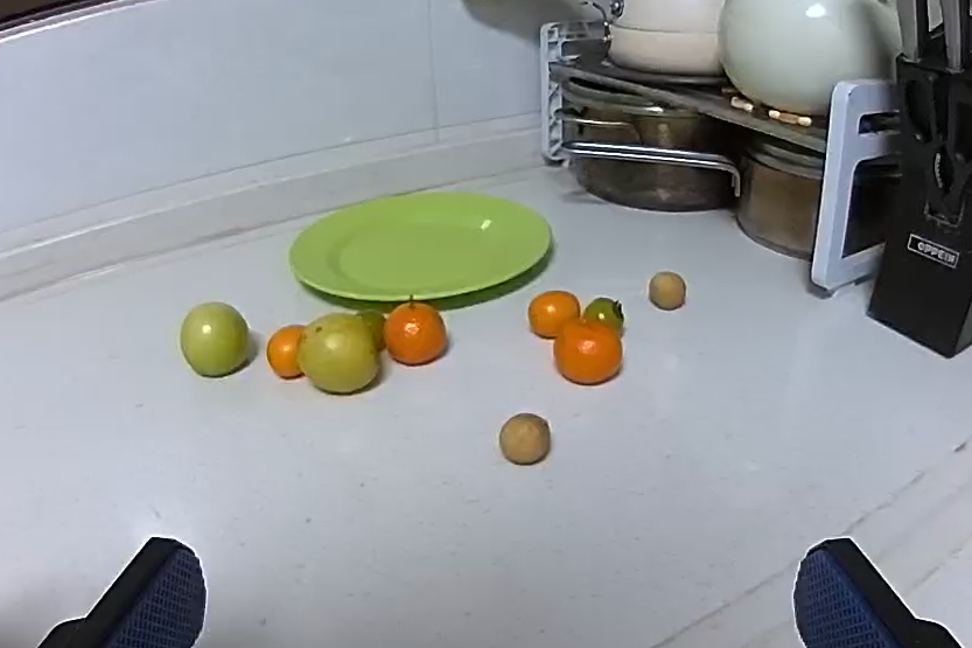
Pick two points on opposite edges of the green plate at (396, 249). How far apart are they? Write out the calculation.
True size ≈ 22.4 cm
Edge pixels: (290, 250), (550, 243)
Size in the image = √((550 - 290)² + (250 - 243)²) = 260 px
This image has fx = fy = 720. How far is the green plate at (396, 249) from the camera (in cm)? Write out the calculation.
Distance = focal length · true size / size in the image = 720 · 22.4 / 260 = 62.0 cm
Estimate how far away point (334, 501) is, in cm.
35.9
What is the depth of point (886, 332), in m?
0.482
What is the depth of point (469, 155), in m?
0.790
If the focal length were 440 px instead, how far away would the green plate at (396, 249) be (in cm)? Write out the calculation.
Distance = focal length · true size / size in the image = 440 · 22.4 / 260 = 37.9 cm
